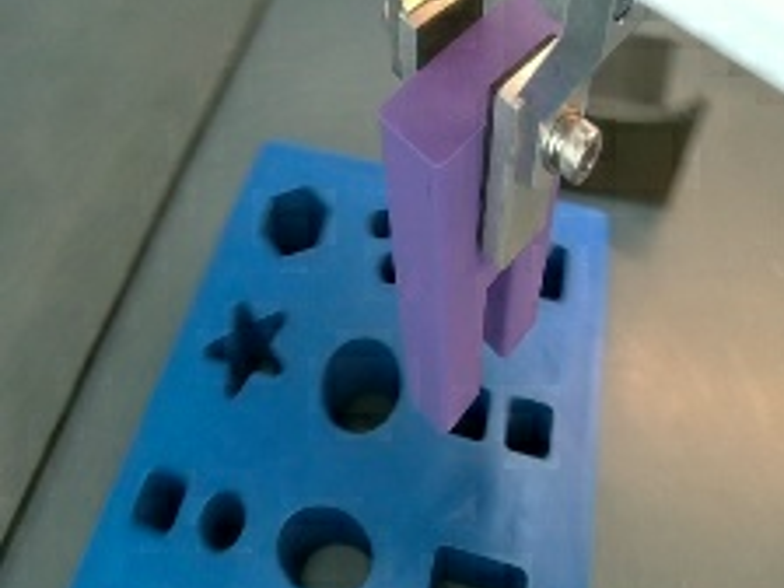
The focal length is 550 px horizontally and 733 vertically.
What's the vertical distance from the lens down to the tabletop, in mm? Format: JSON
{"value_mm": 309}
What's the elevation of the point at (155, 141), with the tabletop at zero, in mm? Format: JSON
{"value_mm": 28}
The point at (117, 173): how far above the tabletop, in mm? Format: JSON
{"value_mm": 40}
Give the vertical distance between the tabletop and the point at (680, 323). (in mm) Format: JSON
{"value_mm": 0}
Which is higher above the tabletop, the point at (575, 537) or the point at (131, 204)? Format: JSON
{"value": "point at (575, 537)"}
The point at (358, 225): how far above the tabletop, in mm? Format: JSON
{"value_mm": 50}
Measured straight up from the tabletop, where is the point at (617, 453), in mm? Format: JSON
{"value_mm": 0}
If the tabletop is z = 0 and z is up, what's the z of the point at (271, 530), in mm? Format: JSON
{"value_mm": 50}
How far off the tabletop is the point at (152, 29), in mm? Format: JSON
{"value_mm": 67}
